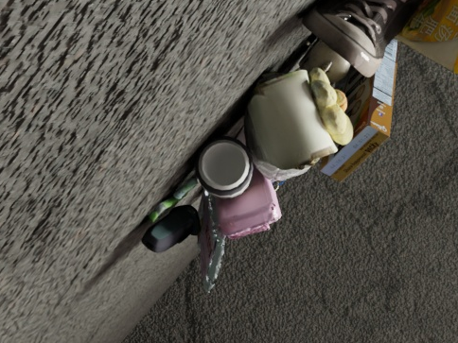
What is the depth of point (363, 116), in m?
1.07
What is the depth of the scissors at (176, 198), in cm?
108.0
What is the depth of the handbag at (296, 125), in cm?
101.6
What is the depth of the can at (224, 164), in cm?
100.9
